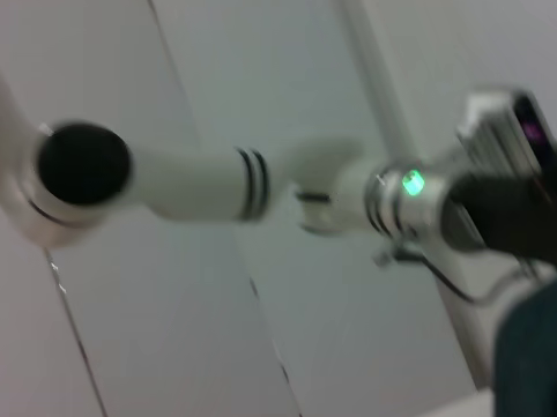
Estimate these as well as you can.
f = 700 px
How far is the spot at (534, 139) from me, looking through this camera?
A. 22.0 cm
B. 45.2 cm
B.
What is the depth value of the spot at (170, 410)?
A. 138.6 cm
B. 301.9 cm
A.
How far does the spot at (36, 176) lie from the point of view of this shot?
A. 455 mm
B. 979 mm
A.
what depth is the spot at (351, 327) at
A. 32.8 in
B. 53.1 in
B.
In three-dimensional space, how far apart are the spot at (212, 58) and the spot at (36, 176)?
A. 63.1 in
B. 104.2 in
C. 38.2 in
C.
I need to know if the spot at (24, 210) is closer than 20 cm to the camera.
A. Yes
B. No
B.
